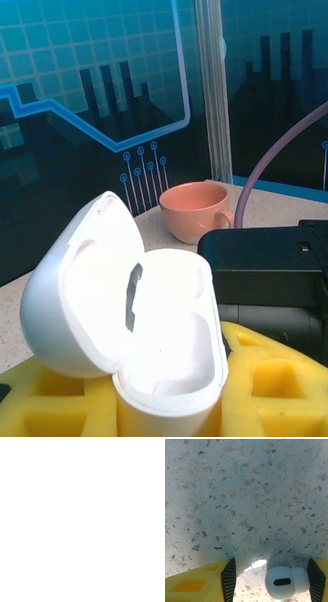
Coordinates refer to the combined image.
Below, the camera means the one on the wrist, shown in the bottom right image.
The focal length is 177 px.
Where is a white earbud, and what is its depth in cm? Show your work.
Position in the image: (286, 582)
Edge pixels: (270, 595), (305, 570)
Size in the image = √((305 - 270)² + (595 - 570)²) = 43 px
Physical size ≈ 2.1 cm
Depth = focal length · physical size / size in the image = 177 · 2.1 / 43 = 8.6 cm
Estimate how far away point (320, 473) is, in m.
0.08
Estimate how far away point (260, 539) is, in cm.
8.9
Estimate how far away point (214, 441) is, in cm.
7.7
